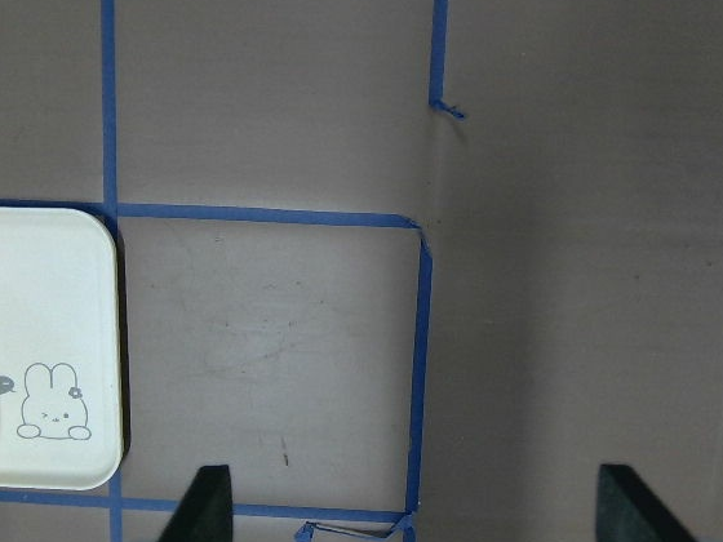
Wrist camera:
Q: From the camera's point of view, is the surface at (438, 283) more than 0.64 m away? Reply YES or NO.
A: NO.
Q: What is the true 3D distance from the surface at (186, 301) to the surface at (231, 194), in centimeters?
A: ~9.1 cm
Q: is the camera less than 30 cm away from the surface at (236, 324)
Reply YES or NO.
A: NO.
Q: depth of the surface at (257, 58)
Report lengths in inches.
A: About 17.1 in.
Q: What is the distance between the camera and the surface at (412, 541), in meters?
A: About 0.490 m from the camera.
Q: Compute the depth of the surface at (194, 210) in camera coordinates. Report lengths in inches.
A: Depth: 17.9 in.
